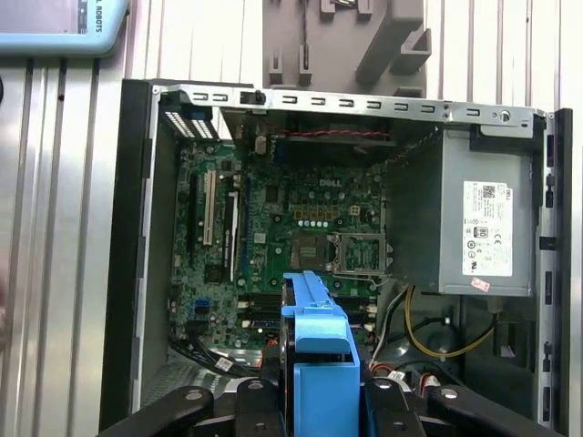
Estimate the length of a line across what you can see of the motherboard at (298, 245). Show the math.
True span ≈ 24.6 cm
Endpoints: (175, 237), (386, 251)
Span in the image = √((386 - 175)² + (251 - 237)²) = 211 px
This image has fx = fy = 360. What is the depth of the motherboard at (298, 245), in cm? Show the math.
Depth = focal length · true span / span in the image = 360 · 24.6 / 211 = 42.0 cm
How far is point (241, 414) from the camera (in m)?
0.095
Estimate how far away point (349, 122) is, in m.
0.292
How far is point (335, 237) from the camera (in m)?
0.427
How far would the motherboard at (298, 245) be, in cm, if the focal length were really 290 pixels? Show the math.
Depth = focal length · true span / span in the image = 290 · 24.6 / 211 = 33.8 cm
